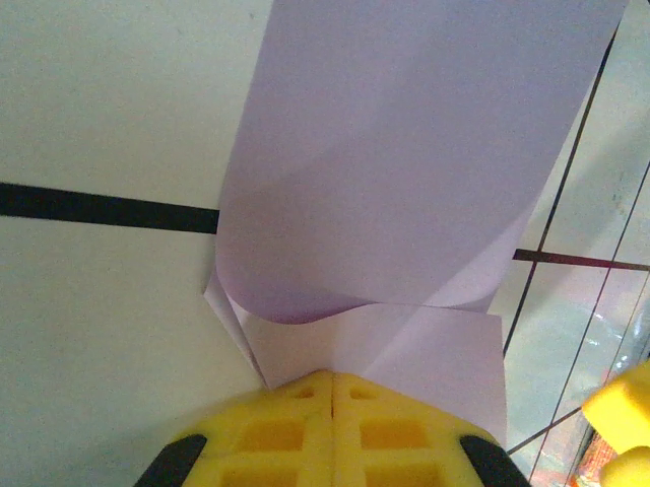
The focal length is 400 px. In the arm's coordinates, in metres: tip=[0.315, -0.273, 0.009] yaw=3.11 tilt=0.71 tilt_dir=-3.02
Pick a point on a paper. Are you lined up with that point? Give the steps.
Paper: at (406, 152)
Going straight down, the gripper lands at: (326, 390)
Error right in the image ≈ 0.022 m
Error up in the image ≈ 0.053 m
Image right, in the arm's axes = (cos(yaw), sin(yaw)) = (cos(3.11), sin(3.11)) = (-1.000, 0.032)
Image up, in the arm's axes = (-sin(yaw), cos(yaw)) = (-0.032, -1.000)
Move = error right · image right + error up · image up = 0.022 · (-1.000, 0.032) + 0.053 · (-0.032, -1.000) = (-0.024, -0.052) m
Goal = tip + move = (0.315, -0.273) + (-0.024, -0.052) = (0.291, -0.325) m
Length of the move = √((-0.024)² + (-0.052)²) = 0.057 m
Lined up (within 0.02 m)? 0.057 ≥ 0.02, so no
